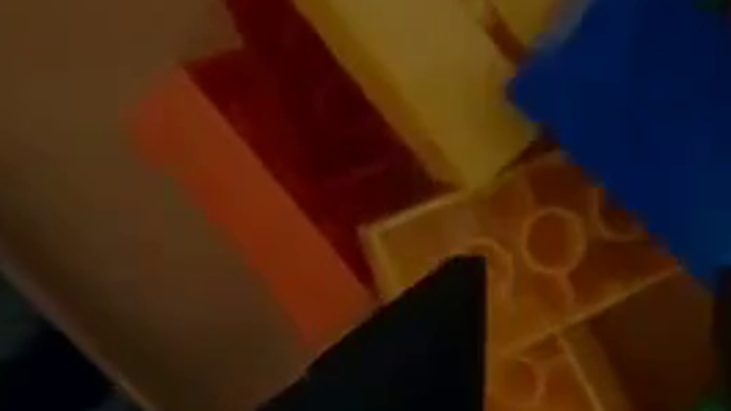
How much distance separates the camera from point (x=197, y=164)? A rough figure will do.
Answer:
0.20 metres
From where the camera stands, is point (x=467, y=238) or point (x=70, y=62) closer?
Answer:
point (x=467, y=238)
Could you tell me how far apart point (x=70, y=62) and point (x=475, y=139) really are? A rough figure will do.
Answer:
0.14 metres
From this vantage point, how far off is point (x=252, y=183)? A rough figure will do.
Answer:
0.20 metres
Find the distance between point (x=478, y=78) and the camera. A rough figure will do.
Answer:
0.16 metres
